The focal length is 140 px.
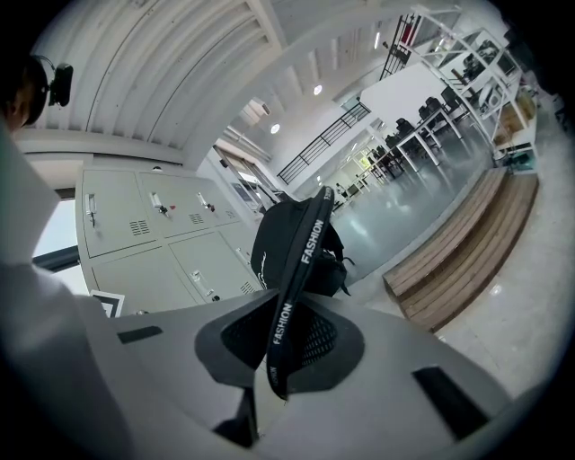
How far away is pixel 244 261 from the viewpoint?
2.327 ft

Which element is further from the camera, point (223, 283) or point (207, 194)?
point (207, 194)

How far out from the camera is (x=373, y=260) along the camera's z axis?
1.322 m

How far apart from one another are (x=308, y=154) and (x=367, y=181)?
3.102 metres

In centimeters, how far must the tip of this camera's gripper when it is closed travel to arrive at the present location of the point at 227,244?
66.9

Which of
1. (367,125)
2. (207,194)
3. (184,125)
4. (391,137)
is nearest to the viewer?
(207,194)

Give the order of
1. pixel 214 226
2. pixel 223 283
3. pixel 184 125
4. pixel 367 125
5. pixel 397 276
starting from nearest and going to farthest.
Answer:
1. pixel 223 283
2. pixel 214 226
3. pixel 397 276
4. pixel 184 125
5. pixel 367 125

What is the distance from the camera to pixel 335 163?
654.4 centimetres

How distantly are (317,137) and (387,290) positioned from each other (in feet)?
22.867

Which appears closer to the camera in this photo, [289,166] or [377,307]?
[377,307]

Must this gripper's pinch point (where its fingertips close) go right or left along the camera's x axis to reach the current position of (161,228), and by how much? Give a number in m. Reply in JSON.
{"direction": "left", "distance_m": 0.509}

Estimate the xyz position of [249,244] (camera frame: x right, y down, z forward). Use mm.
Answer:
(-234, 119, 843)

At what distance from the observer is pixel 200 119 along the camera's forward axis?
1.266 m

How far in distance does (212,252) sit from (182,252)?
14.2 cm

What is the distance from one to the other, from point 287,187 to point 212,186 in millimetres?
6278

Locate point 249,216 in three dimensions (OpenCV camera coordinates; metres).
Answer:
(-0.580, -0.144, 2.099)

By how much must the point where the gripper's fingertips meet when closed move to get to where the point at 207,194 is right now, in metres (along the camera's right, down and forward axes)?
(-0.531, -0.269, 0.732)

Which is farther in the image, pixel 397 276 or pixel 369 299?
pixel 369 299

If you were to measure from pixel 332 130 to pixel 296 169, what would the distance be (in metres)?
2.654

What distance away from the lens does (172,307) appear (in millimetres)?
311

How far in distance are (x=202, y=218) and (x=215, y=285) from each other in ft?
1.229

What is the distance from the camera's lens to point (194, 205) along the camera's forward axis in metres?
0.684

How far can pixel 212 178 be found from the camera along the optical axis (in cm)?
190.5

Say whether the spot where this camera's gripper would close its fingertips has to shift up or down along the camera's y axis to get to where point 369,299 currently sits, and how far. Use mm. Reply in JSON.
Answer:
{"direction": "down", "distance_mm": 740}

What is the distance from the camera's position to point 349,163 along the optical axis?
20.431ft

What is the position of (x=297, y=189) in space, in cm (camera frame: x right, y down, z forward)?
(62.4, -195.4, 699.7)

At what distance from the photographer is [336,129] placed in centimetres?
556.7
